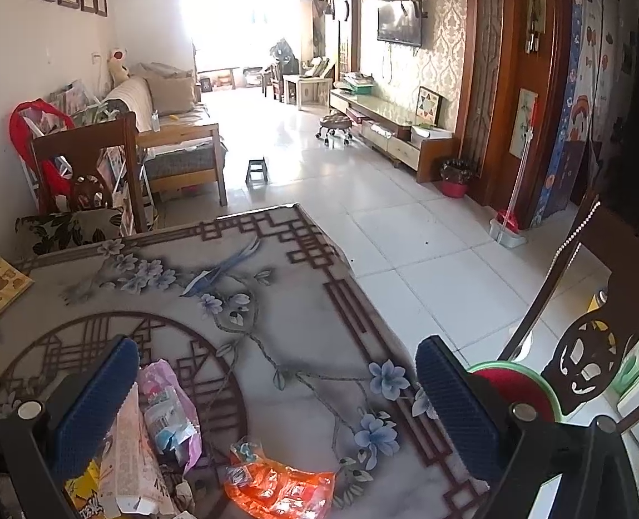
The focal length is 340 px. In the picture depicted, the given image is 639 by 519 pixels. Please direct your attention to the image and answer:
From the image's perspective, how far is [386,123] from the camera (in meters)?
2.94

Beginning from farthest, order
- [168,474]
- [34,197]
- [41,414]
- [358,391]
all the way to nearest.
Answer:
[34,197] → [358,391] → [168,474] → [41,414]

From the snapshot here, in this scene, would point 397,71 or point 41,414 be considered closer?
point 41,414

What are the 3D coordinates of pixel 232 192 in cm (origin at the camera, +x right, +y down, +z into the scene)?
(-65.2, -50.9, 249.4)

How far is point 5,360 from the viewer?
0.39m

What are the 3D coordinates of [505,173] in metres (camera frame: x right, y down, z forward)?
(1.389, -0.602, 2.194)

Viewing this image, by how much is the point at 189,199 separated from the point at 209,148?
42.7 cm

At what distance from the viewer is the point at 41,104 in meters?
0.88

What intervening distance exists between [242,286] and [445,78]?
9.073 ft

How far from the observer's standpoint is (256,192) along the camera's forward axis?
2503mm

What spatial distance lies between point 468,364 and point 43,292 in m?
1.51

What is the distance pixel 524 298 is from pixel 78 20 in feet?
10.61

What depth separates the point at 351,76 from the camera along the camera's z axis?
3.63 m

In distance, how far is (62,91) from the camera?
3.744ft

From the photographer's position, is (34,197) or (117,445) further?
(34,197)

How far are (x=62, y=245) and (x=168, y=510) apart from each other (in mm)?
788

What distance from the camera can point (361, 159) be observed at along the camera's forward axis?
3.04 meters

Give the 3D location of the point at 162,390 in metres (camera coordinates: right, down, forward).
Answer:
(-0.197, 0.172, 0.384)

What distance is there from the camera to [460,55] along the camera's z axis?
7.331 feet

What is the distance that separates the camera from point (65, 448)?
0.182 ft

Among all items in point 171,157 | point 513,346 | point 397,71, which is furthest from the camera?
point 397,71

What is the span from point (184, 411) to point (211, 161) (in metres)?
2.06

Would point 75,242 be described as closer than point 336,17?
Yes
